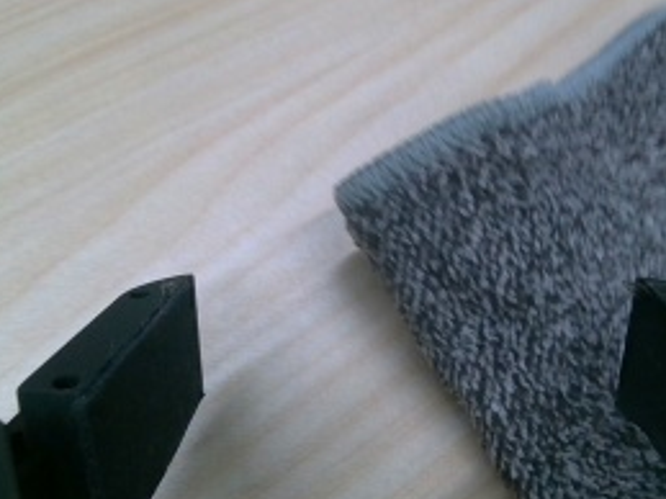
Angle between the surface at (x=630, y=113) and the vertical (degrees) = 89
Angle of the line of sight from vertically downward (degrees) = 29
